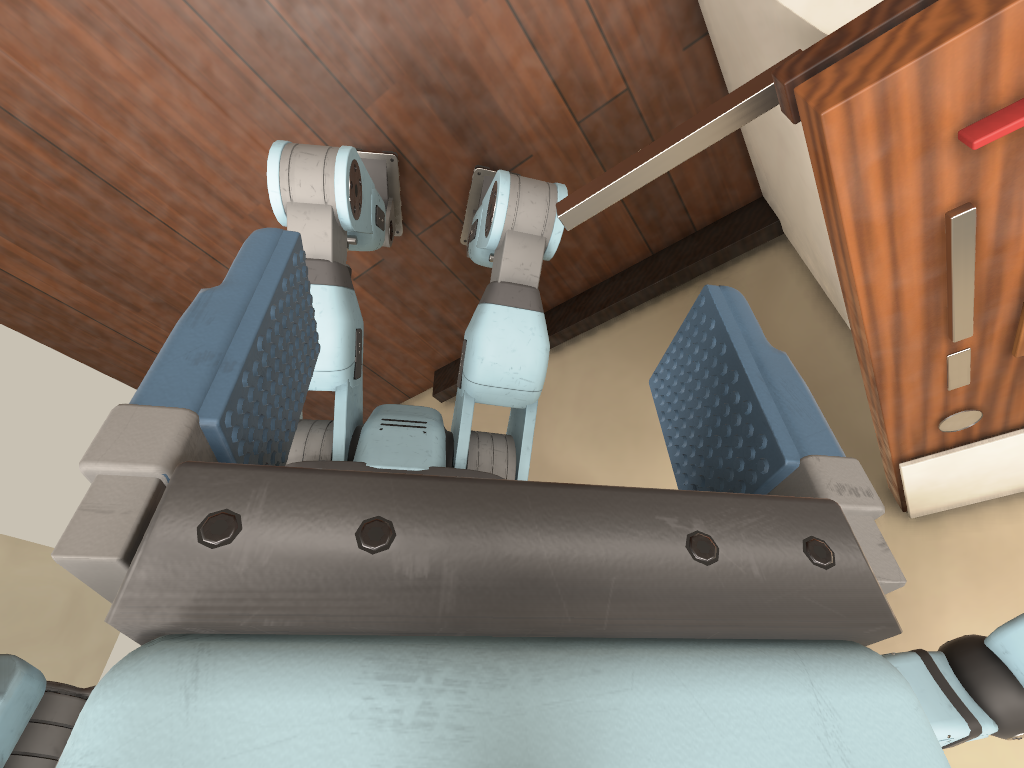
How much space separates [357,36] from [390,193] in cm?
33.6

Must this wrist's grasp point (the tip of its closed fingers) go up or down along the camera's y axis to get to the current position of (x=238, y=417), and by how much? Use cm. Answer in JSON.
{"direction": "down", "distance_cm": 2.3}

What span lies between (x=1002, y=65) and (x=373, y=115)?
1128mm

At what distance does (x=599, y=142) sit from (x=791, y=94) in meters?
0.890

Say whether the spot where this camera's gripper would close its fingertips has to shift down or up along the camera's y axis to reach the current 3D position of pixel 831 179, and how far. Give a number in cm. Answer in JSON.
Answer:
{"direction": "up", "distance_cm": 14.5}

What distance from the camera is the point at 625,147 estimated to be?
1.233m

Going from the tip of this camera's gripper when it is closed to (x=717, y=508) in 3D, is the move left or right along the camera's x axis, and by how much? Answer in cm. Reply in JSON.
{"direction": "right", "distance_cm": 3.2}

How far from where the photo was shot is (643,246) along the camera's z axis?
4.771 feet

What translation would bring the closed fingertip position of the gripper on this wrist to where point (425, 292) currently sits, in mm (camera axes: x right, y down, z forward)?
(-268, -269, 1427)

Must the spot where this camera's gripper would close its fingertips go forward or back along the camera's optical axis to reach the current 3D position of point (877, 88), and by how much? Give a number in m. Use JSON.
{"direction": "forward", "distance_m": 0.209}

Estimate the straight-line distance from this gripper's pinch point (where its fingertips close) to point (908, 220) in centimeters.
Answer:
45.9

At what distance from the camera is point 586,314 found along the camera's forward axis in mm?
1508

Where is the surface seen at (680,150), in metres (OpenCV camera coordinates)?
(0.179, -0.248, 0.528)

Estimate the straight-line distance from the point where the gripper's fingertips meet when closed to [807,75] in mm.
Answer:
422

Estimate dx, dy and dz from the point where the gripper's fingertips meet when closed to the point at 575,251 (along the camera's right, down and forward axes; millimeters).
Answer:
(188, -371, 1330)

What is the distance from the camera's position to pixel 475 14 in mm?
1017

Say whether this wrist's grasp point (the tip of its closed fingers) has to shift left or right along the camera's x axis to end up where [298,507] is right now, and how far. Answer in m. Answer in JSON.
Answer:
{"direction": "left", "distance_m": 0.024}

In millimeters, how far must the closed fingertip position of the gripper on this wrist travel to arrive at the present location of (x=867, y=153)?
395

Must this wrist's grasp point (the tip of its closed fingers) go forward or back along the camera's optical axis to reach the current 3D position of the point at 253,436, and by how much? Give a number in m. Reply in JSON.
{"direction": "back", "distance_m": 0.041}

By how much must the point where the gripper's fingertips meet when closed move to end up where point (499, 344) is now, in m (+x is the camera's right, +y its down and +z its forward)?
(-0.017, -0.045, 0.660)
